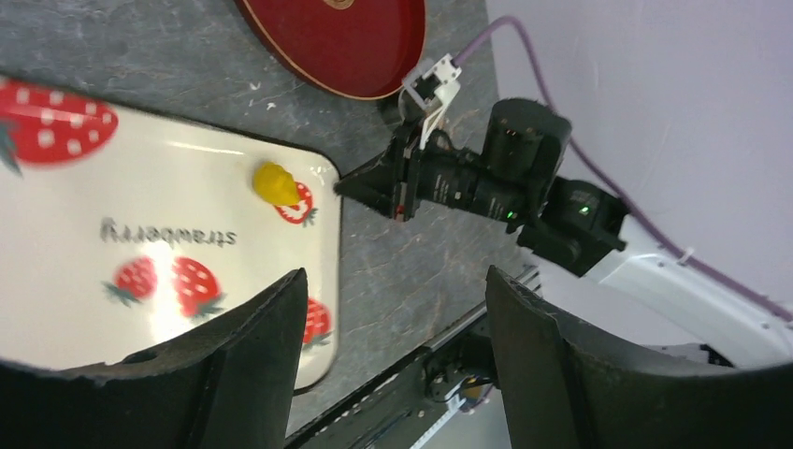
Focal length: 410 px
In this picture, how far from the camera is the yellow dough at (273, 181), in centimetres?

40.8

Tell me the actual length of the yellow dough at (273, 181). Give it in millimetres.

51

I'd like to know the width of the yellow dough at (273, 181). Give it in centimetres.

3.6

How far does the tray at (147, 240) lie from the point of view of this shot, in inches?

13.4

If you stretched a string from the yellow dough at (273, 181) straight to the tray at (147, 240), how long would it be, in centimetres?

12.4

